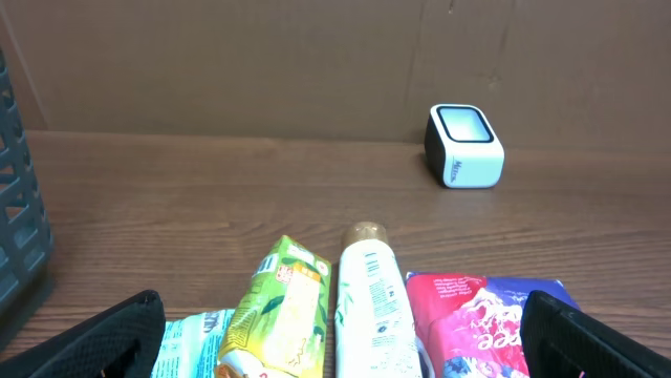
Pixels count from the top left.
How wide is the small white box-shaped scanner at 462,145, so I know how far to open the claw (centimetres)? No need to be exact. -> 11
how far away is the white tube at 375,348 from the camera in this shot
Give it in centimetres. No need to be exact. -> 23
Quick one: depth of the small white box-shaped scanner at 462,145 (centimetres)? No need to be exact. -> 48
